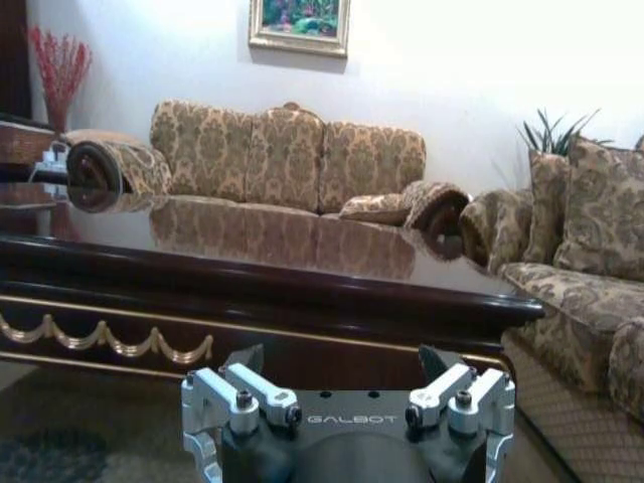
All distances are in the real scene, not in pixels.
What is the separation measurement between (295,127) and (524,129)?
5.511ft

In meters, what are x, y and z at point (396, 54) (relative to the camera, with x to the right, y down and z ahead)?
(0.567, -1.125, 2.572)

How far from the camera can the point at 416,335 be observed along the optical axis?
67.5 cm

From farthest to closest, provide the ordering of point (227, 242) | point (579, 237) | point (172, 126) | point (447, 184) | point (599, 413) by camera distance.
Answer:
point (172, 126) > point (447, 184) > point (579, 237) > point (599, 413) > point (227, 242)

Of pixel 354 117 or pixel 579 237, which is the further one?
pixel 354 117

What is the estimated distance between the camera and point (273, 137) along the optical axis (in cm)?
237.5

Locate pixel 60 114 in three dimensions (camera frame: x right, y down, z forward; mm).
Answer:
(-2040, -761, 2522)

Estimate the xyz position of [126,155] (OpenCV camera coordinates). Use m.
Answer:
(-1.180, -0.402, 1.941)

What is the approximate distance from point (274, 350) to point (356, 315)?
7.13 inches

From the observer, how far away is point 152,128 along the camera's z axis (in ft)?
7.821

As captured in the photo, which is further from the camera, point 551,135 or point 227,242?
point 551,135

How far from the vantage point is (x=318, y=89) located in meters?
2.614

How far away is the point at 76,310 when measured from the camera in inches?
25.83

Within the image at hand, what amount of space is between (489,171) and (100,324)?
108.07 inches

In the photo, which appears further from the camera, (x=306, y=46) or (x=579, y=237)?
(x=306, y=46)

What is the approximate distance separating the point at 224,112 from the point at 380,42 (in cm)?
126.8

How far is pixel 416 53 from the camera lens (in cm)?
256.7

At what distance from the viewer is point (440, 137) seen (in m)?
2.634

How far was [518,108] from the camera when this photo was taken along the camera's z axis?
8.526 feet

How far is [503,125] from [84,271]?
2.846 m

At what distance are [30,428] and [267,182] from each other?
5.341 feet

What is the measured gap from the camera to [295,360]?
689 millimetres

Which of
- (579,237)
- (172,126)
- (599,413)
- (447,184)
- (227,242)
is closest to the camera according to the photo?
(227,242)
